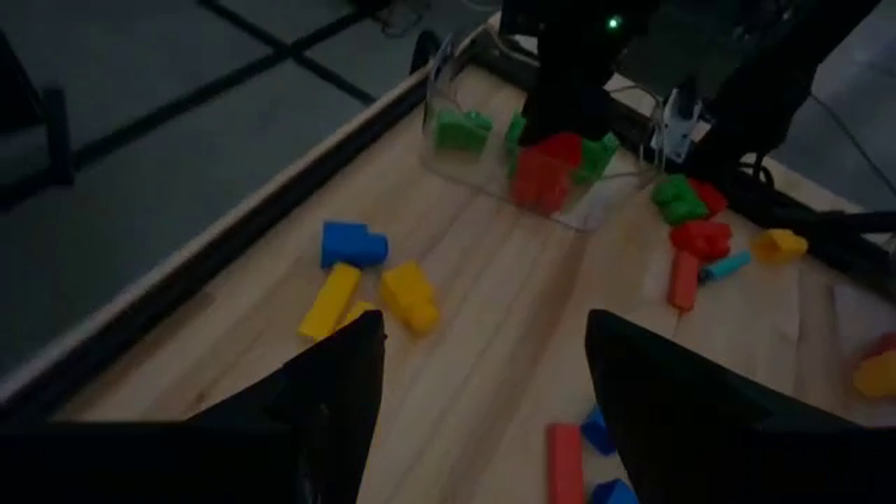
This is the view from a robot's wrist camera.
To start with the rightmost of the two items in the image, which should the arm pick up, the red stub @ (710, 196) or the blue block @ (353, 245)?
(A) the red stub
(B) the blue block
Answer: (A) the red stub
If the blue block @ (353, 245) and the red stub were both pushed leftward across the camera's view, which of the red stub or the blue block @ (353, 245) would be in the lead?
(A) the red stub
(B) the blue block
Answer: (B) the blue block
